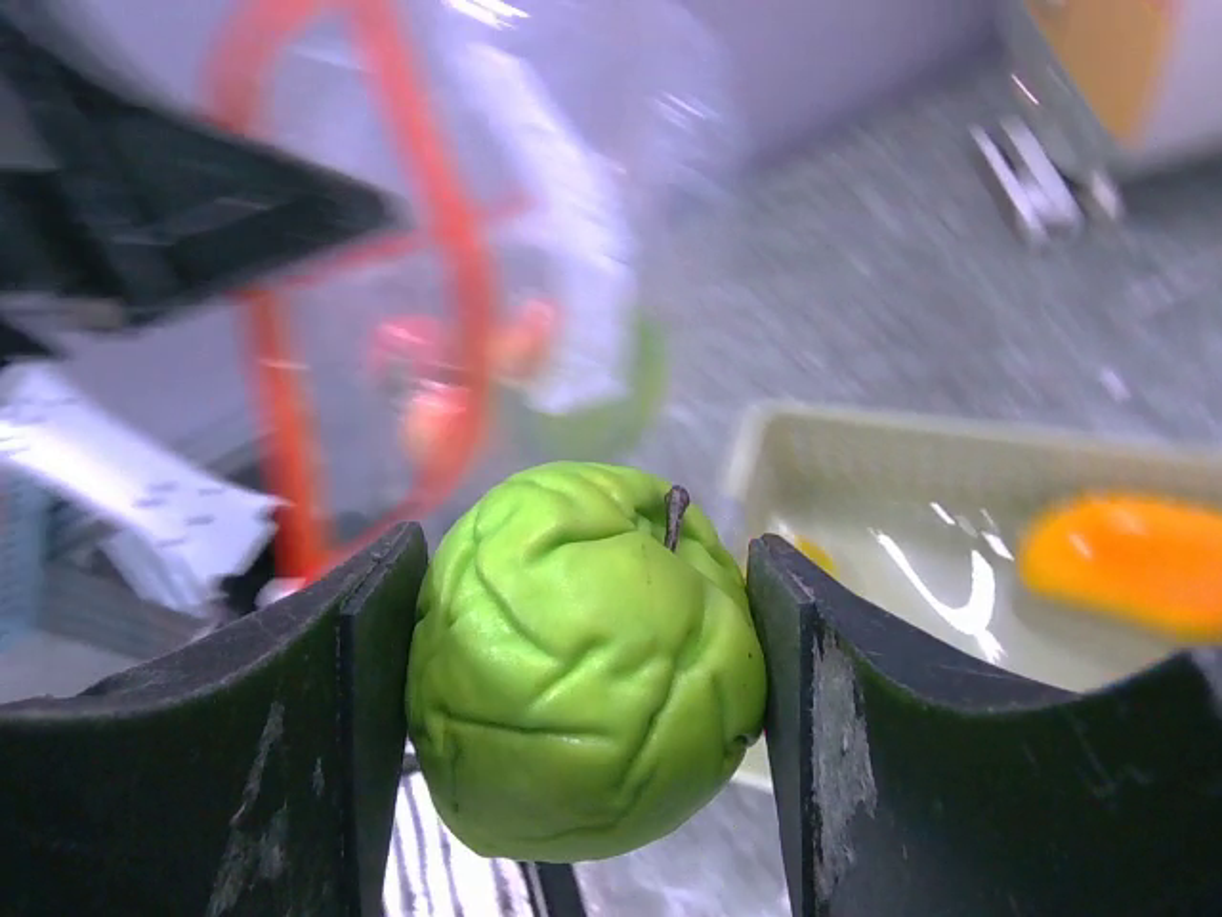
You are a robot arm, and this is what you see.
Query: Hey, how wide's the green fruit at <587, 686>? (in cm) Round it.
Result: 6 centimeters
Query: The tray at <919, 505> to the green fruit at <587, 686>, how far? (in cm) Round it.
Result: 41 centimeters
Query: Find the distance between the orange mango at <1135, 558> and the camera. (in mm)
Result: 379 millimeters
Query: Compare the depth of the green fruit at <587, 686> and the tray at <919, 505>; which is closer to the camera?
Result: The green fruit
